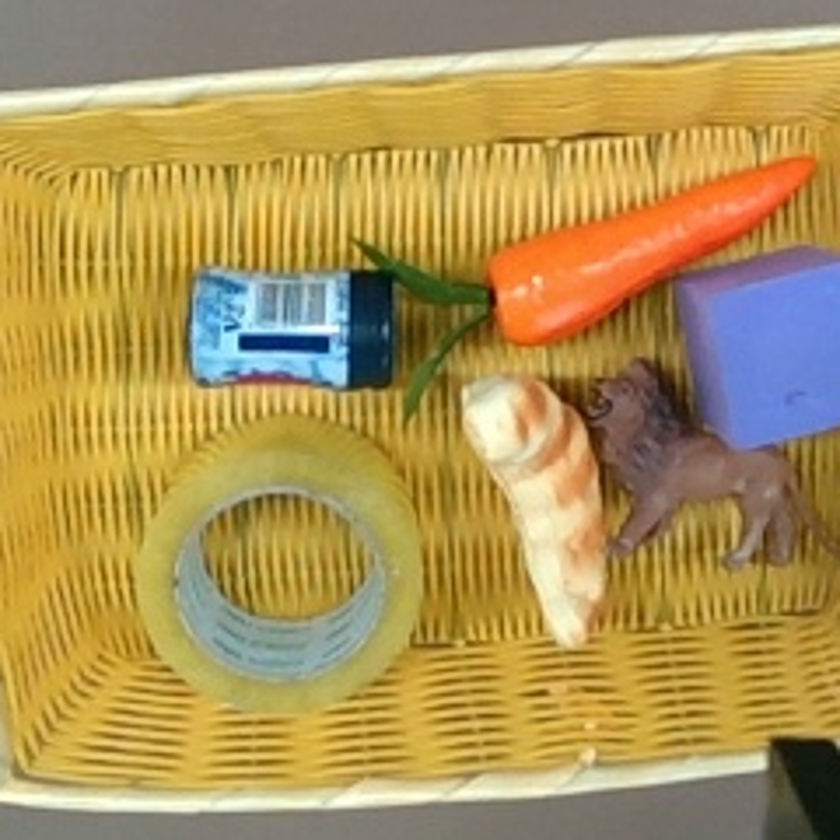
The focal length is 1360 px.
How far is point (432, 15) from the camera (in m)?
0.540
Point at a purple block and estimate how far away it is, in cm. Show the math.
Location: (778, 323)
Edges: (761, 258), (796, 437)
Apparent size = √((796 − 761)² + (437 − 258)²) = 182 px
Actual size ≈ 6.8 cm
Depth = focal length × actual size ÷ apparent size = 1360 × 6.8 ÷ 182 = 50.8 cm
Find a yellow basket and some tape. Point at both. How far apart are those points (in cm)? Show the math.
Yellow basket: pixel (68, 215), depth ≈ 54.2 cm
Tape: pixel (257, 663), depth ≈ 54.9 cm
Gap in the image plane ≈ 19.6 cm
Depth gap = 54.9 − 54.2 = 0.7 cm
Straight-line distance = √(gap in the image plane² + depth gap²) = √(19.6² + 0.7²) = 19.6 cm
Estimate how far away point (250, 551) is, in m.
0.572
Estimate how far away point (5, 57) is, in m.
0.538
